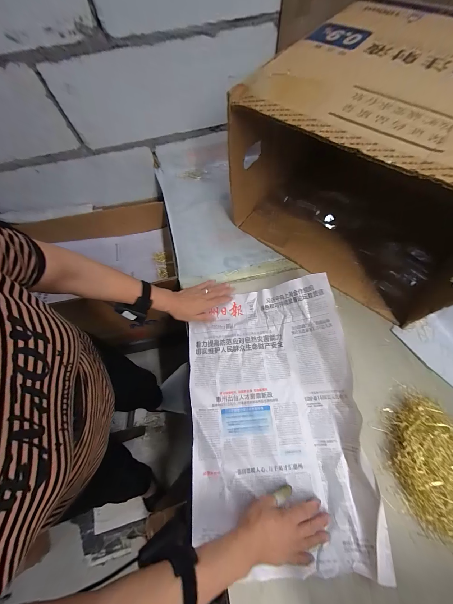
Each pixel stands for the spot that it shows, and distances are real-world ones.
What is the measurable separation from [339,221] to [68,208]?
3.018 ft

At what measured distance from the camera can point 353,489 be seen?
41.4 centimetres

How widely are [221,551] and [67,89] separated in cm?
99.7

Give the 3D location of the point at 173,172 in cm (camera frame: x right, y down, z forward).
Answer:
(-18.6, -45.2, 78.6)

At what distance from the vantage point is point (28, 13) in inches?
18.02

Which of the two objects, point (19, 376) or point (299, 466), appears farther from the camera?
point (299, 466)

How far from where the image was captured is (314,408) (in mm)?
481

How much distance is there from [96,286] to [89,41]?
56.3 centimetres

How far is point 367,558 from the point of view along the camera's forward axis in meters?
0.373

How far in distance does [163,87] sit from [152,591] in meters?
0.976

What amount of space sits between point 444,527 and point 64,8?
3.975ft

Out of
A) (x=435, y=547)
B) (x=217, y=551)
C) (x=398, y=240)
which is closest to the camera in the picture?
(x=217, y=551)

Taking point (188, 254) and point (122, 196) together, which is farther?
point (122, 196)

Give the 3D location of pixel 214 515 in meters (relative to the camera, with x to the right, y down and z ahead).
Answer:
(-0.023, 0.400, 0.423)

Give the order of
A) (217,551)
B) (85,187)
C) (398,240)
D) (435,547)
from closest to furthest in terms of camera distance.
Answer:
(217,551), (435,547), (398,240), (85,187)

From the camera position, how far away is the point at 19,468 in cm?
20.5

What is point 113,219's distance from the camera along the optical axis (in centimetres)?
79.6

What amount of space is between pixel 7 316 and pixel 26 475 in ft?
0.497

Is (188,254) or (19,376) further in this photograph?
(188,254)

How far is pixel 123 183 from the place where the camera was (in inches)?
30.96

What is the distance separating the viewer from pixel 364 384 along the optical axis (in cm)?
51.4

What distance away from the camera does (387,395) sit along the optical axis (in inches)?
19.54

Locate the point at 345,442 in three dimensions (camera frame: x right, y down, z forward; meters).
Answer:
(0.231, 0.272, 0.438)
